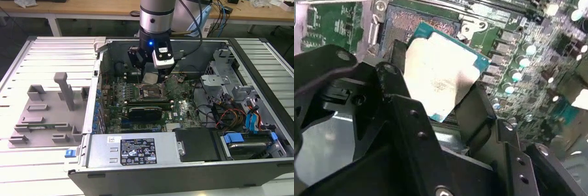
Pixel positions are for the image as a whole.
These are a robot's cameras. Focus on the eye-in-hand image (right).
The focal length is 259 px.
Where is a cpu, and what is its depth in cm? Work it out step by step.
Pixel: (438, 69)
Edges: (405, 55), (467, 92)
Size in the image = sqrt((467 - 405)^2 + (92 - 55)^2) = 72 px
True size ≈ 4.2 cm
Depth = focal length * true size / size in the image = 259 * 4.2 / 72 = 15.1 cm
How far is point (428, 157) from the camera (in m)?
0.071
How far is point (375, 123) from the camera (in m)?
0.096
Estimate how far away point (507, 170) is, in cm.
8.7
